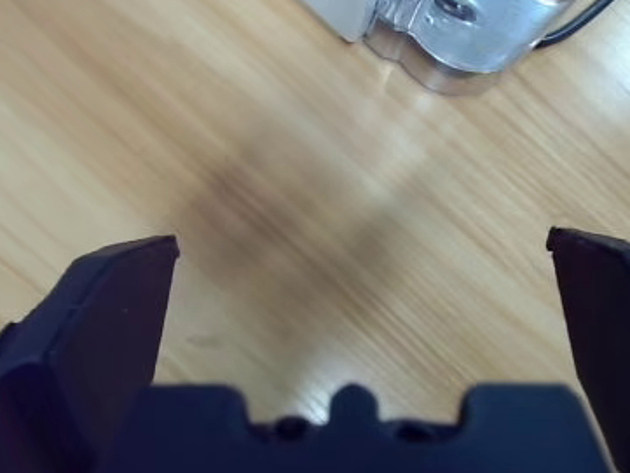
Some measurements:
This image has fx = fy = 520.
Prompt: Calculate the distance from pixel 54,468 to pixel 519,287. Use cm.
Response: Approximately 22.0 cm

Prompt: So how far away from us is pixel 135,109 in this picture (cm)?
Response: Approximately 24.6 cm

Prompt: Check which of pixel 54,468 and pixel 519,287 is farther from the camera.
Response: Pixel 519,287

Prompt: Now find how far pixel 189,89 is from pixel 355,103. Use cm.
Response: Approximately 7.8 cm

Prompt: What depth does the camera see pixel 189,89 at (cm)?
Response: Approximately 25.0 cm

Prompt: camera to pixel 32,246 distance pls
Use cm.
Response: Approximately 23.1 cm

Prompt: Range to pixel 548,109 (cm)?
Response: Approximately 26.6 cm

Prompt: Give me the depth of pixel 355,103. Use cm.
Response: Approximately 25.7 cm

